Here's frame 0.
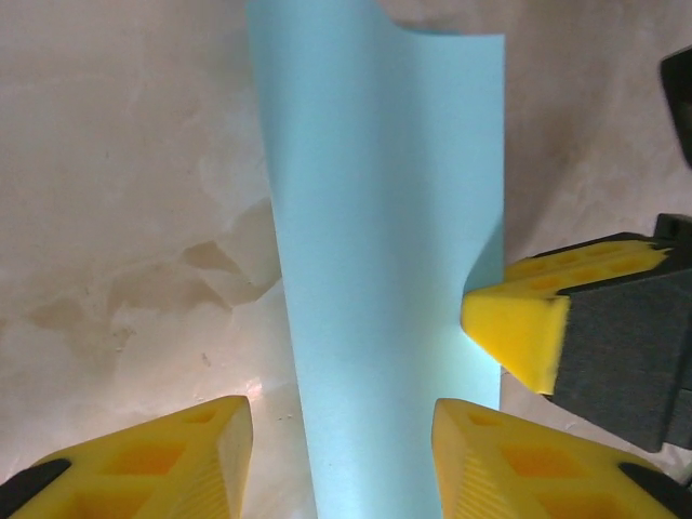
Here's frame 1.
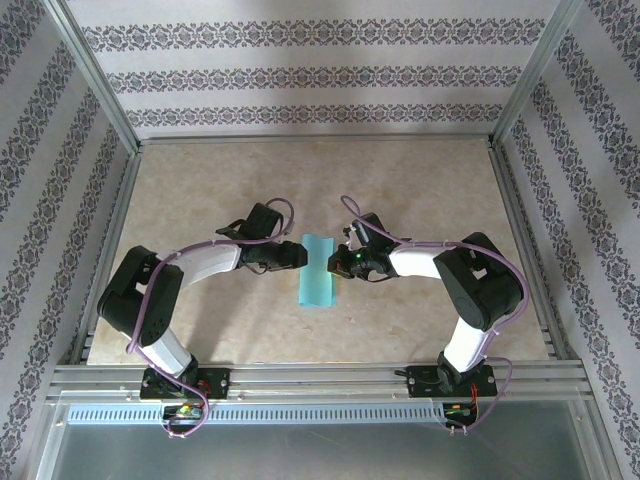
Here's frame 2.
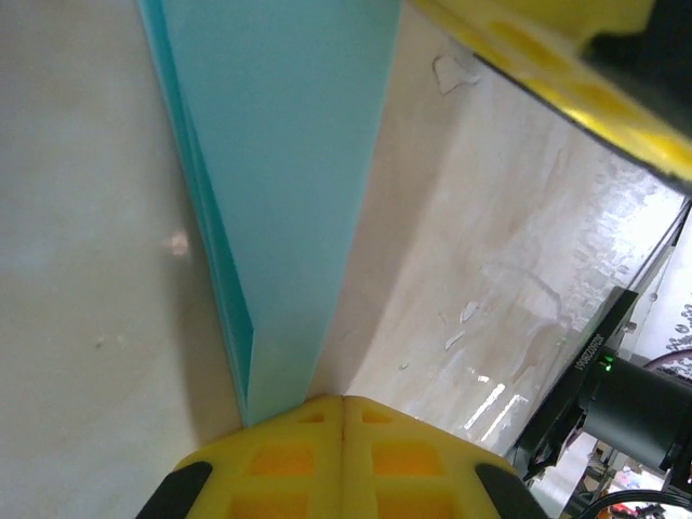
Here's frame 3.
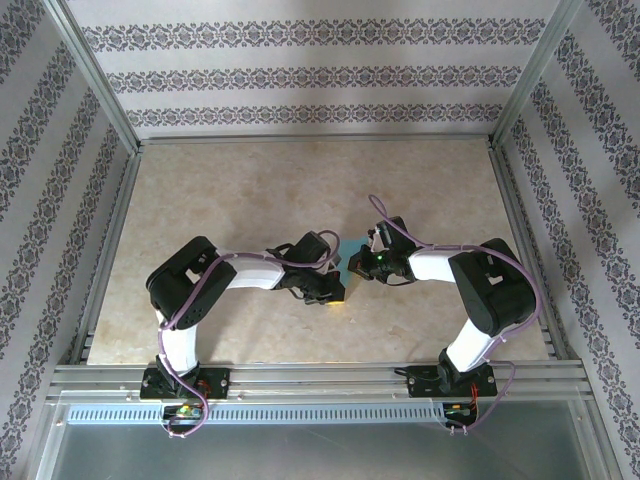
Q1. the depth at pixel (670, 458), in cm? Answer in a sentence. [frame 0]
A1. Its depth is about 32.3 cm.

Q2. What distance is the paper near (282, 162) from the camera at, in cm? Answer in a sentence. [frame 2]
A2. The camera is 6.1 cm from the paper near (282, 162).

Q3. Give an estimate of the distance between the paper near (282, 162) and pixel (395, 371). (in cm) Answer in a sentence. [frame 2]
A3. They're about 6.9 cm apart.

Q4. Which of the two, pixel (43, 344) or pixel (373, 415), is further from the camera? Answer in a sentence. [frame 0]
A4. Pixel (373, 415) is farther.

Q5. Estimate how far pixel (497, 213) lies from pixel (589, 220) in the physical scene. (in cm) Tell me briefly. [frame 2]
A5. Roughly 10.2 cm.

